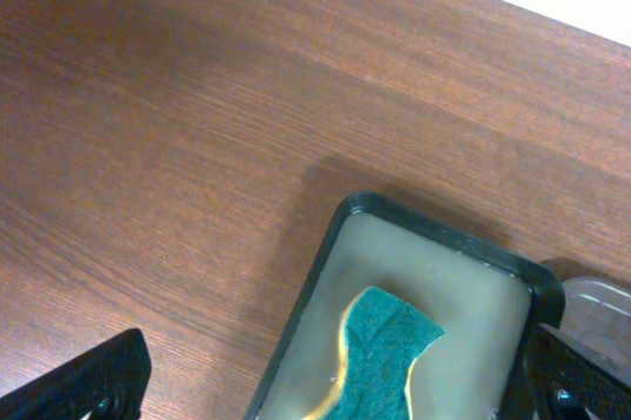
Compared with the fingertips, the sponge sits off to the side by 3.6 centimetres right.
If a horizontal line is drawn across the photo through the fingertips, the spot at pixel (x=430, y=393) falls below it.
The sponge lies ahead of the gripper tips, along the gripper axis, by 14.5 centimetres.
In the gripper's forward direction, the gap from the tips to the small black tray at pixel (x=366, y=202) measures 22.8 centimetres.
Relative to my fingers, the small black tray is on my right.
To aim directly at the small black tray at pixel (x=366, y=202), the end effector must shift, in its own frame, down.
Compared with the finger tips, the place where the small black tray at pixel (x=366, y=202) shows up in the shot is higher.
